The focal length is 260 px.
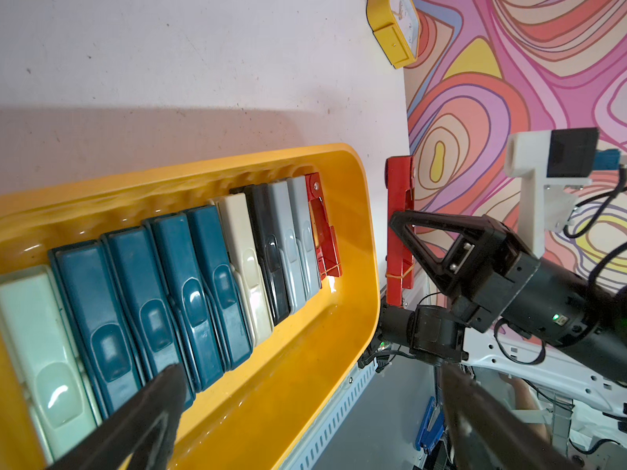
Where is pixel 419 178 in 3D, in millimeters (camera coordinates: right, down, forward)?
(279, -142, 700)

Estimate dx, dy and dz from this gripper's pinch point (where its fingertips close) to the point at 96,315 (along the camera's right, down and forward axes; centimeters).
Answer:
(-13.1, -0.3, 6.2)

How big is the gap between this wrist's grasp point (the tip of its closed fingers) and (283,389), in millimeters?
233

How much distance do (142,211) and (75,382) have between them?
0.11m

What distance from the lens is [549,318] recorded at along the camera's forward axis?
0.20 m

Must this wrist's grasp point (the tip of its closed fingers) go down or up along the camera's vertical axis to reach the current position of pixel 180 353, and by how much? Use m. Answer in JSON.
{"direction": "down", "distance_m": 0.036}

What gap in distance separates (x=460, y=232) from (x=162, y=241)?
0.781 ft

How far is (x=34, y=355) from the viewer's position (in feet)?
0.45

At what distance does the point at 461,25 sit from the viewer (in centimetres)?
56.2

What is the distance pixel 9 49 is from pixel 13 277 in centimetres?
12.6

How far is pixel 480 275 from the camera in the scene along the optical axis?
8.39 inches

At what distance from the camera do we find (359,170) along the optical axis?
12.77 inches

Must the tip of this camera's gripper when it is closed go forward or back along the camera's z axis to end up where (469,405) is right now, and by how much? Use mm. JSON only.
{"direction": "back", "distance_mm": 17}

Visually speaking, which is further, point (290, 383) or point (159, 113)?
point (290, 383)

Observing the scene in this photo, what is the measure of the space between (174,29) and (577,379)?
2.033 feet

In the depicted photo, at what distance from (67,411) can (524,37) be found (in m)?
0.80

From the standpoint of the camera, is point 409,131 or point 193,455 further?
point 409,131

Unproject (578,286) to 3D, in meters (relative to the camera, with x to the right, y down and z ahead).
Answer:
(0.202, 0.037, 0.205)

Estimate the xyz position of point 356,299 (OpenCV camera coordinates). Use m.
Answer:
(0.062, 0.087, 0.387)

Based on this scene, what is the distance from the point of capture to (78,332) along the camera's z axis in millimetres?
154

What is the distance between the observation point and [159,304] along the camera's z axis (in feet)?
0.62

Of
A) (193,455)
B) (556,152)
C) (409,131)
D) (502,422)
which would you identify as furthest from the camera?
(409,131)

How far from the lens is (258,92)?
11.30 inches

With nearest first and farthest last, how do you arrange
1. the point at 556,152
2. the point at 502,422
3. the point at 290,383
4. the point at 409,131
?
1. the point at 502,422
2. the point at 556,152
3. the point at 290,383
4. the point at 409,131

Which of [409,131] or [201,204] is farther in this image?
[409,131]

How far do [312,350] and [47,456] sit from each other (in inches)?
9.60

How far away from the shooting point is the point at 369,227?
34.9 cm
